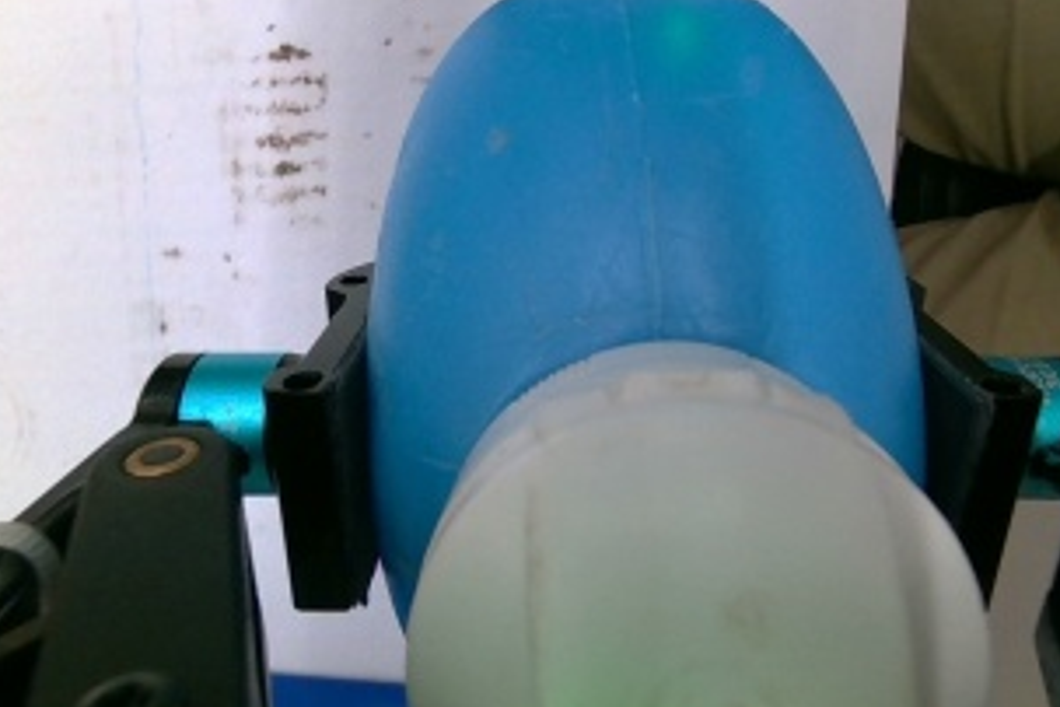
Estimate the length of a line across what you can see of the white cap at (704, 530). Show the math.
True size: about 4.1 cm
Edges: (439, 530), (949, 530)
Apparent size = 949 - 439 = 510 px
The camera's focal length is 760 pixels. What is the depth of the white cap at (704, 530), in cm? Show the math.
Depth = focal length * true size / apparent size = 760 * 4.1 / 510 = 6.1 cm
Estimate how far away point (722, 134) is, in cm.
8.7
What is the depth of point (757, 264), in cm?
8.2
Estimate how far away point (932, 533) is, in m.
0.06
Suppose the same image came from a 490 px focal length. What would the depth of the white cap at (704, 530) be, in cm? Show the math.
Depth = focal length * true size / apparent size = 490 * 4.1 / 510 = 3.9 cm
